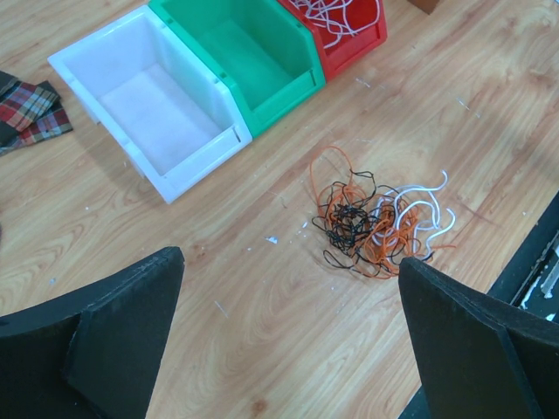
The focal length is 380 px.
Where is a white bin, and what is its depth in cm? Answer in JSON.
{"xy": [144, 85], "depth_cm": 46.4}
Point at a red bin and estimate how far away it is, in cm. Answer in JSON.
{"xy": [340, 56], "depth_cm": 46.8}
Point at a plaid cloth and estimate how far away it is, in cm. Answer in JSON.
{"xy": [8, 115], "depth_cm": 41.6}
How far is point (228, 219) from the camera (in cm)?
43.0
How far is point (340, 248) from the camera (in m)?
0.432
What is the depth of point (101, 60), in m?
0.411
